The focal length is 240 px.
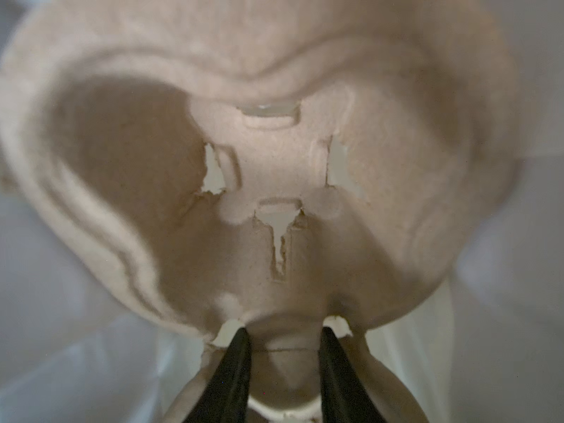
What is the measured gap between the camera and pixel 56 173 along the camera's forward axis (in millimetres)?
55

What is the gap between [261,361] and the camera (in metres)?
0.090

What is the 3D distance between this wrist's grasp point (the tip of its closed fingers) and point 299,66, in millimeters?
90

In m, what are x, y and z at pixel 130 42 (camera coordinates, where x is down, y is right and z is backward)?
(-0.032, -0.030, -0.047)

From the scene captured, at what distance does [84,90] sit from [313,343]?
98 mm

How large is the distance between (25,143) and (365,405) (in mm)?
100

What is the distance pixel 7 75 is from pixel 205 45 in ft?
0.130

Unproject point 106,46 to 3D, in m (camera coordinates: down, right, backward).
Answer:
(-0.031, -0.035, -0.047)

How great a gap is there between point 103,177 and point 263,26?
51mm

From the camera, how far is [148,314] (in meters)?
0.089

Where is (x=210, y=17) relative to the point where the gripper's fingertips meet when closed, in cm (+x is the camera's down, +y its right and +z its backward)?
(-8.4, -1.4, 5.0)

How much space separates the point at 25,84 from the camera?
0.157ft

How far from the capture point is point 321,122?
0.082m

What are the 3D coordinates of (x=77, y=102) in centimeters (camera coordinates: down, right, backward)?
(-2.2, -4.4, -5.1)

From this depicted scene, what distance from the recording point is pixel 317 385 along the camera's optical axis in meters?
0.092

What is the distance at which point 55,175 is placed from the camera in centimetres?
5.5

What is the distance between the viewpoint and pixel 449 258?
3.61 inches

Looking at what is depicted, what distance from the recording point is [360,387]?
0.068 meters

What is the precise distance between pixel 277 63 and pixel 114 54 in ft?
0.110
